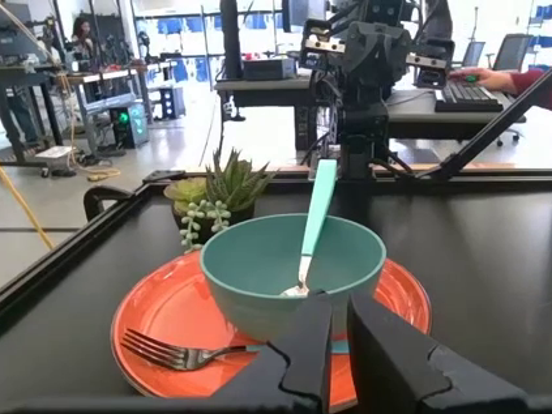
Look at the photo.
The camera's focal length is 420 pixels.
L/R offset from the fingertips to the bowl at column 272, row 282 = Left by 4.0 cm.
fingertips to the silver fork at column 175, row 353 = 25.1 cm.
the bowl at column 272, row 282 axial distance ahead of gripper = 27.2 cm.
